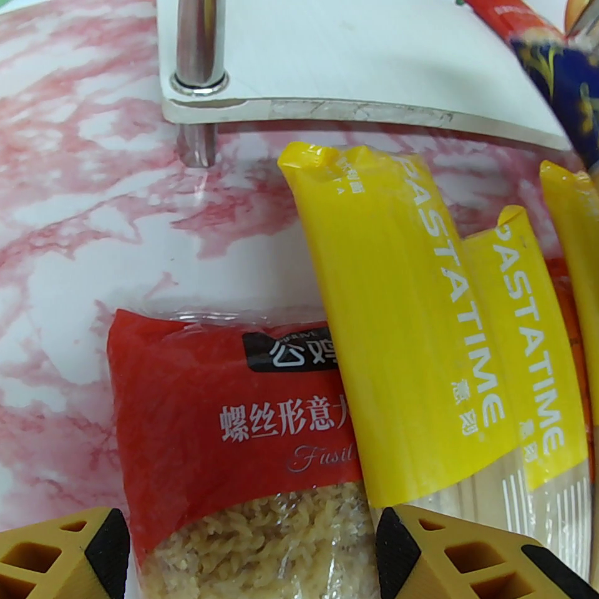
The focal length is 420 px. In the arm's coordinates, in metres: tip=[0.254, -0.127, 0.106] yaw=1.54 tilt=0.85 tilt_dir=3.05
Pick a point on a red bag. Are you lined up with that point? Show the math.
Red bag: at (212, 400)
Spot straight below the gripper: (218, 503)
Gap right in the image ≈ -0.002 m
Gap up in the image ≈ 0.039 m
Image right, in the arm's axes = (cos(yaw), sin(yaw)) = (cos(1.54), sin(1.54)) = (0.031, 1.000)
Image up, in the arm's axes = (-sin(yaw), cos(yaw)) = (-1.000, 0.031)
Move = gap right * image right + gap up * image up = -0.002 * (0.031, 1.000) + 0.039 * (-1.000, 0.031) = (-0.039, -0.001) m
New position = tip + move = (0.254, -0.127) + (-0.039, -0.001) = (0.215, -0.128) m
Distance to move = sqrt((-0.039)^2 + (-0.001)^2) = 0.039 m
Lined up (within 0.02 m)? 0.039 >= 0.02, so no
